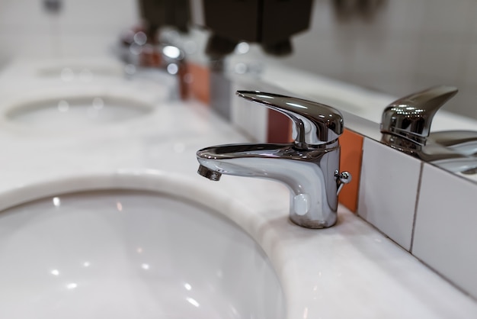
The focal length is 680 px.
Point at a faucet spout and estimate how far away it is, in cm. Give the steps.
Position in the image: (291, 159)
Opposite edges: (198, 150), (349, 181)
Size in pixels = sqrt((349 - 198)^2 + (181 - 150)^2) = 154 px
Actual size ≈ 15.3 cm
Distance from the camera = focal length * actual size / size in pixels = 680 * 15.3 / 154 = 67.6 cm
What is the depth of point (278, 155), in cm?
67.1
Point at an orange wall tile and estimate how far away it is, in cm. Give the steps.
Position in the image: (350, 166)
Opposite edges: (350, 210), (351, 131)
Size in pixels = sqrt((351 - 350)^2 + (210 - 131)^2) = 79 px
Actual size ≈ 8.6 cm
Distance from the camera = focal length * actual size / size in pixels = 680 * 8.6 / 79 = 74.0 cm
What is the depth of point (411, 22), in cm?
108.5
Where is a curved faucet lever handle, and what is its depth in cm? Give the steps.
Position in the image: (302, 117)
Opposite edges: (237, 91), (339, 135)
Size in pixels = sqrt((339 - 237)^2 + (135 - 91)^2) = 111 px
Actual size ≈ 10.9 cm
Distance from the camera = focal length * actual size / size in pixels = 680 * 10.9 / 111 = 66.8 cm
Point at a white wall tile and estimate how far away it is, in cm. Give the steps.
Position in the image: (388, 191)
Opposite edges: (379, 143), (405, 249)
Size in pixels = sqrt((405 - 379)^2 + (249 - 143)^2) = 109 px
Actual size ≈ 11.0 cm
Distance from the camera = focal length * actual size / size in pixels = 680 * 11.0 / 109 = 68.6 cm
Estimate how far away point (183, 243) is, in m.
0.841
